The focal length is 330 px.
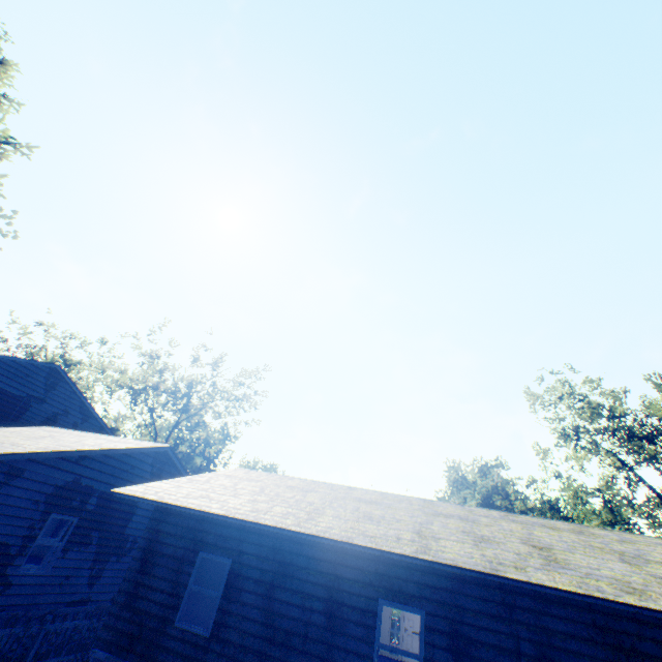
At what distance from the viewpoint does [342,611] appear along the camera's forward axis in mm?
7754

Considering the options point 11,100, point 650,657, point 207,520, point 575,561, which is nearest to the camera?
point 650,657

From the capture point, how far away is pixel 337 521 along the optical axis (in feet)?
28.9

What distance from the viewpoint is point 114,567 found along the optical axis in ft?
41.5

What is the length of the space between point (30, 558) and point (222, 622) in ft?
57.0

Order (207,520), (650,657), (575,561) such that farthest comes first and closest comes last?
(207,520)
(575,561)
(650,657)

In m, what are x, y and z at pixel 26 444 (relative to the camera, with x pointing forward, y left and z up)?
(10.59, 9.74, -3.62)

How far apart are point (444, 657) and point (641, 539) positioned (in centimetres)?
824

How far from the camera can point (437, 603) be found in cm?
745

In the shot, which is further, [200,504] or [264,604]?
[200,504]

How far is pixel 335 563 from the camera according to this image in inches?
328

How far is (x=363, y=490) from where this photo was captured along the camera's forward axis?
13438 millimetres

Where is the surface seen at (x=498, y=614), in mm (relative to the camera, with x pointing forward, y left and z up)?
(7117, -3592, -6105)

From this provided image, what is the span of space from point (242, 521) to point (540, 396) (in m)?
24.9

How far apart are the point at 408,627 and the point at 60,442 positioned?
56.1 feet

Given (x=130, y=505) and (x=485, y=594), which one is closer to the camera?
(x=485, y=594)

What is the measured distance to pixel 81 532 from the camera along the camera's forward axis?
37.5ft

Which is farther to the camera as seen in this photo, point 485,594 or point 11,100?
point 11,100

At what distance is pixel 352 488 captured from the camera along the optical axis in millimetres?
13617

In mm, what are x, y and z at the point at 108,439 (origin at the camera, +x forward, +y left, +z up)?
(14281, 9618, -4664)

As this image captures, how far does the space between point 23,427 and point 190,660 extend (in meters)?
13.3

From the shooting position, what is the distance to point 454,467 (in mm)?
75500

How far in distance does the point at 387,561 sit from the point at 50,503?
10.6 meters
